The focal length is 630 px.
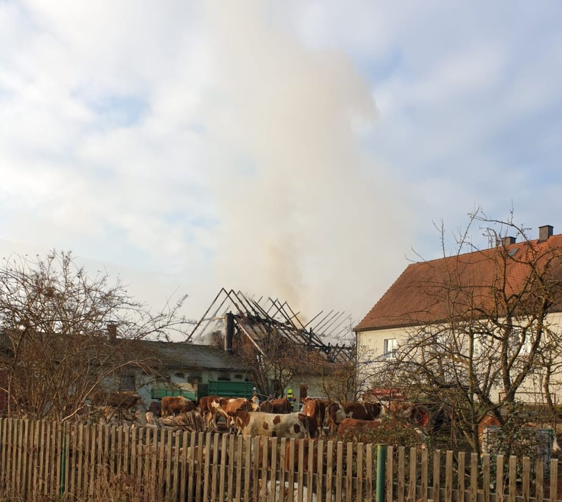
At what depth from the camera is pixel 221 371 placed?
131ft

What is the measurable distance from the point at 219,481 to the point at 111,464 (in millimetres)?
1684

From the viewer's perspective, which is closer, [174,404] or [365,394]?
[365,394]

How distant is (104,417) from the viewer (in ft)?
43.3

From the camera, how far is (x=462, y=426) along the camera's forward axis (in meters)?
9.29

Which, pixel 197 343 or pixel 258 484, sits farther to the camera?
pixel 197 343

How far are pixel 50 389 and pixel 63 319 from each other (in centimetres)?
117

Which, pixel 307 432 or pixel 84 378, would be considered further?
pixel 307 432

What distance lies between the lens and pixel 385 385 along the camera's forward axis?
10.4 meters

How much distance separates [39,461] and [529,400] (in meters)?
8.46

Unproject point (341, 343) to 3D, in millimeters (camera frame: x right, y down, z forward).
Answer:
(4437, 6786, 46438)

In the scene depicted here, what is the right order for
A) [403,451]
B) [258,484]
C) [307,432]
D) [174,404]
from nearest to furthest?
[403,451], [258,484], [307,432], [174,404]

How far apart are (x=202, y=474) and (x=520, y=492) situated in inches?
156

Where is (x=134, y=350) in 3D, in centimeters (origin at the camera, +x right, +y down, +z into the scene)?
(-283, 193, 1228)

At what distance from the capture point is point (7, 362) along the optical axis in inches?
414

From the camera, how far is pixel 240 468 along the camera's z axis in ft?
23.7

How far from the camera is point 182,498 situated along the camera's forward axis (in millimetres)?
7664

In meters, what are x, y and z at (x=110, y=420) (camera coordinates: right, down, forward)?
(-3.33, 3.30, 12.36)

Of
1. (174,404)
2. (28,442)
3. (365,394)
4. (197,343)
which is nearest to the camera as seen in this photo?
(28,442)

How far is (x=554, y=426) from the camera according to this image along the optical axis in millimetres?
9594

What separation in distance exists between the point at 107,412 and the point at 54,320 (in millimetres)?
3438

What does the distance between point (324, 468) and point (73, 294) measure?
5.76 m

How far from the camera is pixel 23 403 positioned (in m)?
11.4
